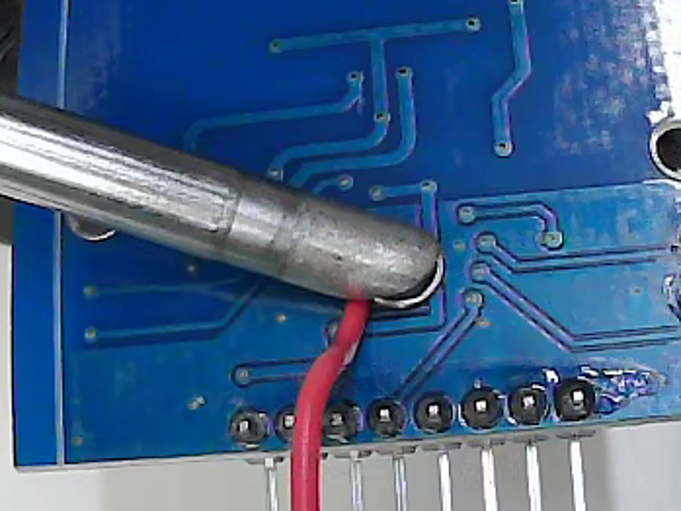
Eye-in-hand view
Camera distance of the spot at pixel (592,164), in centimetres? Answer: about 15.2 cm
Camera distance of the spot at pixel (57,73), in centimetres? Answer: about 16.7 cm
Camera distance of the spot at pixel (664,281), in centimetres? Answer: about 14.6 cm
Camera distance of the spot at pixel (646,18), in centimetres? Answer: about 15.6 cm
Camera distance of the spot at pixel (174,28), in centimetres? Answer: about 16.5 cm
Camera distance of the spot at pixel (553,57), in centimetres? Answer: about 15.6 cm
